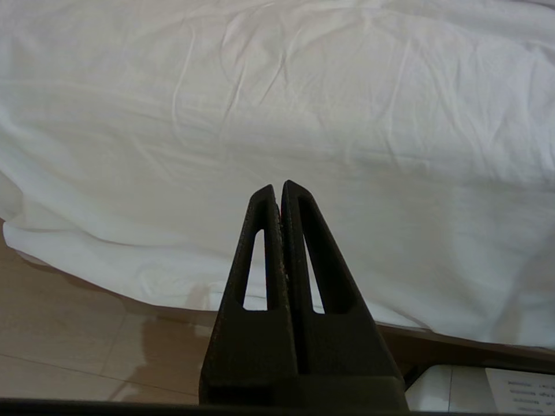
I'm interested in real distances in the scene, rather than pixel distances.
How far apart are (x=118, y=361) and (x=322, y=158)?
59.9 cm

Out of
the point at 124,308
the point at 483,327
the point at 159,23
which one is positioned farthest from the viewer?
the point at 124,308

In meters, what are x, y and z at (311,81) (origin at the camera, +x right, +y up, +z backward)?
(0.029, 0.111, -0.336)

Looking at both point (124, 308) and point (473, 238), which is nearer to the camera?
point (473, 238)

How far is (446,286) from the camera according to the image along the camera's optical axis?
40.6 centimetres

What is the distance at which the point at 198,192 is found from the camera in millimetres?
384

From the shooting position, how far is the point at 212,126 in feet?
1.091

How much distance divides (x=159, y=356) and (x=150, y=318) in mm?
81

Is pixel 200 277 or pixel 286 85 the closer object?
pixel 286 85

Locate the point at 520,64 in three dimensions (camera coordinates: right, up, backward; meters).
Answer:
(0.214, 0.127, -0.354)

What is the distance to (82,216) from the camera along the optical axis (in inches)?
17.10

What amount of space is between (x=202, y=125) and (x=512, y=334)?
40.1 centimetres

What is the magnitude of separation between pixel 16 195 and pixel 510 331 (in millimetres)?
587

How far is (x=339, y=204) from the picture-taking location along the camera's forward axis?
0.365m

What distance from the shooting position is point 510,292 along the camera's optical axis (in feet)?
1.318

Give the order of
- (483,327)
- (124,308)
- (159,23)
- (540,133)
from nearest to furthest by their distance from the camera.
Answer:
1. (540,133)
2. (159,23)
3. (483,327)
4. (124,308)

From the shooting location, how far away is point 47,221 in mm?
439

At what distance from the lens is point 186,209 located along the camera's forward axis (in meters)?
0.405

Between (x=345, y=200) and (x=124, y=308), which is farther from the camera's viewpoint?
(x=124, y=308)

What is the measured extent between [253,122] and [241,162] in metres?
0.040

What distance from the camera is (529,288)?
39.8 centimetres

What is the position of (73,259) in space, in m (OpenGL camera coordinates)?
(-0.261, -0.066, -0.462)

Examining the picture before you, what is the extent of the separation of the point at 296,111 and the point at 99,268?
32.0 centimetres
